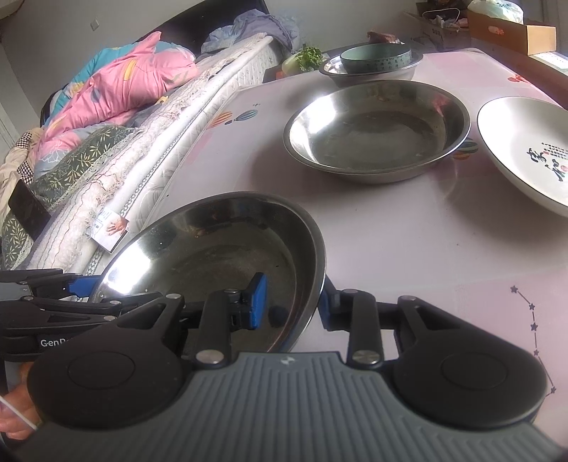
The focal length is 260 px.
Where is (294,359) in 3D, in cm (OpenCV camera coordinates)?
(0.2, 3.3, 5.6)

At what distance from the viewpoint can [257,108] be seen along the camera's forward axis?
1.521 ft

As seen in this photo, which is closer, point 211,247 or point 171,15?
point 211,247

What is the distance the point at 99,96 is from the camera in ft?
2.151

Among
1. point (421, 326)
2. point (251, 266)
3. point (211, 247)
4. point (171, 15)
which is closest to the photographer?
point (421, 326)

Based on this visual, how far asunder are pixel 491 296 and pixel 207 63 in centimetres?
125.3

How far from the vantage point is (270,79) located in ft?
2.482

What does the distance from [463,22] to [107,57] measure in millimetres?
1891

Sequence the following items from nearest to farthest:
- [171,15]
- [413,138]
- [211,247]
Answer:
[211,247], [413,138], [171,15]

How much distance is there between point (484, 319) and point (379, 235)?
10.1 cm

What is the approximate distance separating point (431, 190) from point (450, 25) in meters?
1.588

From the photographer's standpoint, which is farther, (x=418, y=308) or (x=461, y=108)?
(x=461, y=108)

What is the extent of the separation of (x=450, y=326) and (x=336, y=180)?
0.200 metres

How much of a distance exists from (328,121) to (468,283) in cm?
24.5

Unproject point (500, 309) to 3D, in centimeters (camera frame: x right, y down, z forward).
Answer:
(13.4, 5.8, 12.0)

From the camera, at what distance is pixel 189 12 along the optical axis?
141.5 cm

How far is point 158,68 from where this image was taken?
0.733 m

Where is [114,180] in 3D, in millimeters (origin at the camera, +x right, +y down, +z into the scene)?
(-287, -60, 369)

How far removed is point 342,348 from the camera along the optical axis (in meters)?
0.138

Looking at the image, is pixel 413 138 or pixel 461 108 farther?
pixel 413 138

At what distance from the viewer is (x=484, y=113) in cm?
19.8

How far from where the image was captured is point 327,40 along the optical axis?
61.66 inches

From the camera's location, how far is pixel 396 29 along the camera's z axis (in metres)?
1.407
